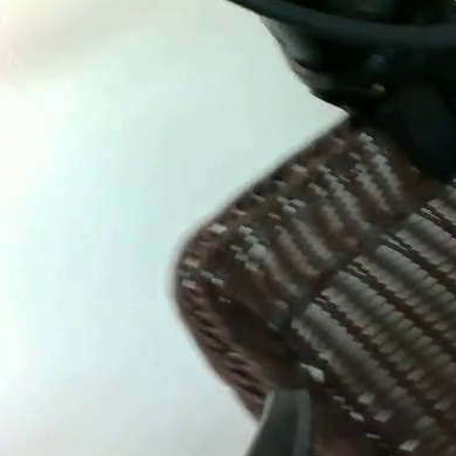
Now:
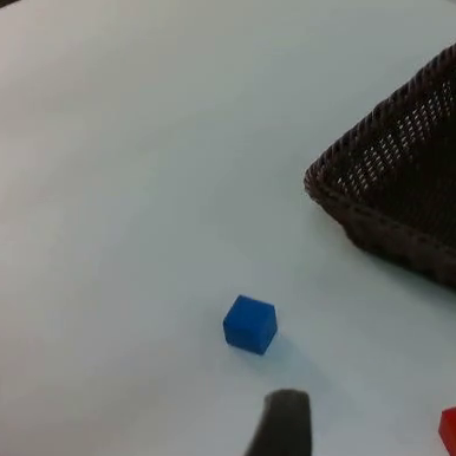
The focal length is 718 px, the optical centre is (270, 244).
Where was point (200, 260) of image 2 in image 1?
[182, 360]
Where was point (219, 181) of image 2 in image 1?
[209, 211]
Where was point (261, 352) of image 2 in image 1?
out of view
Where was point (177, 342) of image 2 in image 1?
out of view
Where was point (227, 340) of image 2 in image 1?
out of view
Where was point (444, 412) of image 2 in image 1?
out of view
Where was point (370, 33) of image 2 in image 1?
out of view
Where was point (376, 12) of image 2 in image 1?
out of view
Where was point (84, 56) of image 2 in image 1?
out of view
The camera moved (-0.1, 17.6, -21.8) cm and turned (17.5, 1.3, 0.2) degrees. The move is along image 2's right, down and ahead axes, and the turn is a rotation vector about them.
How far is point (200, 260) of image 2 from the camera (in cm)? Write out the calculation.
Match in image 1: (182, 360)
Lens distortion: small
Corrected for the turn = (182, 360) rotated by (-17.5, -1.3, -0.2) degrees = (156, 606)
Parallax in y = 606 - 260 = 346 px
Pixels from centre = 606 - 244 = 362 px
Depth = (focal length * move down - pixels from centre * move ahead) / parallax = (718 * 17.6 - 362 * (-21.8)) / 346 = (12636.8 - (-7891.6)) / 346 = 20528.4 / 346 = 59.3 cm
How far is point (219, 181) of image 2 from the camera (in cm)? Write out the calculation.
Match in image 1: (209, 211)
Lens distortion: small
Corrected for the turn = (209, 211) rotated by (-17.5, -1.3, -0.2) degrees = (190, 435)
Parallax in y = 435 - 181 = 254 px
Pixels from centre = 435 - 244 = 191 px
Depth = (focal length * move down - pixels from centre * move ahead) / parallax = (718 * 17.6 - 191 * (-21.8)) / 254 = (12636.8 - (-4163.8)) / 254 = 16800.6 / 254 = 66.1 cm
